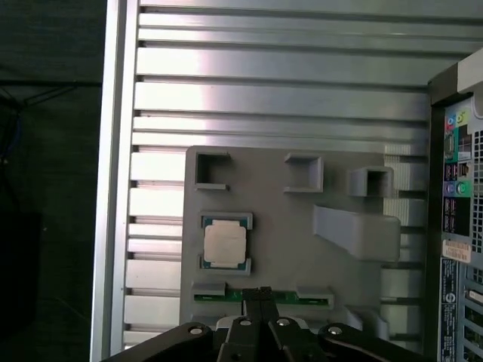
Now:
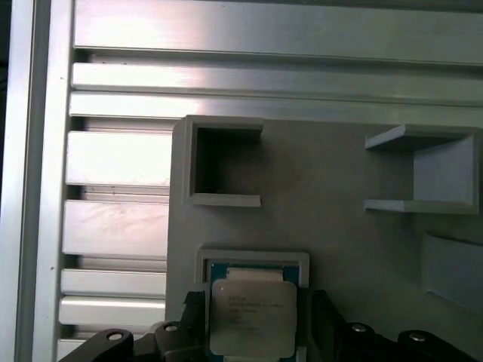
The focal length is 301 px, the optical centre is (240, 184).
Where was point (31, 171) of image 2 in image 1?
[112, 173]
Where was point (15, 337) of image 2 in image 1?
[105, 258]
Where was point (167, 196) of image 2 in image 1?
[182, 186]
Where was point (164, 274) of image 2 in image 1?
[180, 226]
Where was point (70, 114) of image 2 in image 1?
[132, 143]
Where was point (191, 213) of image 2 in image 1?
[195, 194]
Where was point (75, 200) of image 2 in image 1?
[135, 188]
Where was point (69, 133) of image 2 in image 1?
[132, 153]
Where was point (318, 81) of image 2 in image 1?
[260, 125]
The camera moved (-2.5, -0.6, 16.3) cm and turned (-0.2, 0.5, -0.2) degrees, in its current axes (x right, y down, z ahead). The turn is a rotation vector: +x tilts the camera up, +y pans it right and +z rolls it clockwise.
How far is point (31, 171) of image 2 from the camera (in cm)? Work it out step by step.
In image 1: (112, 173)
Lens distortion: small
With the camera's turn undone = (112, 173) rotated by (0.2, -0.5, 0.2) degrees = (109, 171)
Parallax in x = 109 - 31 = 78 px
Pixels from centre = 109 - 240 = -131 px
Depth = (focal length * move right - pixels from centre * move ahead) / parallax = (301 * (-2.5) - (-131) * 16.3) / 78 = (-752.5 - (-2135.3)) / 78 = 1382.8 / 78 = 17.7 cm
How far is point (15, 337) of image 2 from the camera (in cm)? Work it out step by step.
In image 1: (105, 258)
Lens distortion: small
With the camera's turn undone = (105, 258) rotated by (0.2, -0.5, 0.2) degrees = (102, 257)
Parallax in x = 102 - 15 = 87 px
Pixels from centre = 102 - 240 = -138 px
Depth = (focal length * move right - pixels from centre * move ahead) / parallax = (301 * (-2.5) - (-138) * 16.3) / 87 = (-752.5 - (-2249.4)) / 87 = 1496.9 / 87 = 17.2 cm
